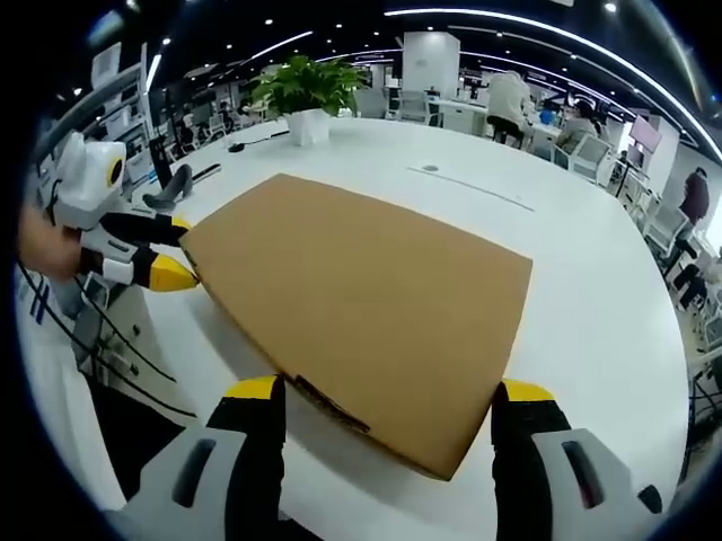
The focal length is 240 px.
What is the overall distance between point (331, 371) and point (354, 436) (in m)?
0.099

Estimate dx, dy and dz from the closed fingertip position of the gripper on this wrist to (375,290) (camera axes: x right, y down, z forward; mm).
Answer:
(-14, -47, 2)

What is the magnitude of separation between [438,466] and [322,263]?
0.127m

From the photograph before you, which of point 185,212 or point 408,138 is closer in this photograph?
point 185,212

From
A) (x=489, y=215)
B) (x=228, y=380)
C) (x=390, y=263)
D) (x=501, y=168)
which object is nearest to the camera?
(x=390, y=263)

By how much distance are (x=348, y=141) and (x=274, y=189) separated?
0.596 meters

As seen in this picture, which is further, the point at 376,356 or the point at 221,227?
the point at 221,227

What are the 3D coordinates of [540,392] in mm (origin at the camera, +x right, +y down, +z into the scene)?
(72, 53, 79)

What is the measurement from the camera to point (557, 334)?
209 mm

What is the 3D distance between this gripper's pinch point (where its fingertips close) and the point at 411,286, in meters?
0.049

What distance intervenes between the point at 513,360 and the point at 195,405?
314 millimetres

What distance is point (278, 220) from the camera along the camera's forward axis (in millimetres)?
182

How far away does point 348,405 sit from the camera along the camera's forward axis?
3.44 inches

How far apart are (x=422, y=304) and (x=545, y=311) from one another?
0.208 metres

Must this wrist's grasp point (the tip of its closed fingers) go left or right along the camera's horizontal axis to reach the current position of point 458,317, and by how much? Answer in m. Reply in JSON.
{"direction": "right", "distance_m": 0.029}

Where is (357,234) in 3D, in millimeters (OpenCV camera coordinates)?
(-16, -28, 164)

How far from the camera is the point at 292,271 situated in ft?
0.463

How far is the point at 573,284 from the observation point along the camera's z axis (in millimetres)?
261

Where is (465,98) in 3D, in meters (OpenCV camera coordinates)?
(2.020, -4.217, 4.236)

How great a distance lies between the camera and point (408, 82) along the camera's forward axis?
13.708 ft

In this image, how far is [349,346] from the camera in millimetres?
107

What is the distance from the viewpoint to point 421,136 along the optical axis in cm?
75.9

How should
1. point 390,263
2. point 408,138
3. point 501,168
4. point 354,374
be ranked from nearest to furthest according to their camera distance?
1. point 354,374
2. point 390,263
3. point 501,168
4. point 408,138

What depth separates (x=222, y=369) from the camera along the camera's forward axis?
183mm

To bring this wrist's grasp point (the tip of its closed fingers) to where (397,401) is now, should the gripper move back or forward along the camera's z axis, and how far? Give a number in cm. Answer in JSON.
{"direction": "back", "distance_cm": 3.9}

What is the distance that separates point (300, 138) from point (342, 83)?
23.1 cm

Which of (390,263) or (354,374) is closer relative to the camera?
(354,374)
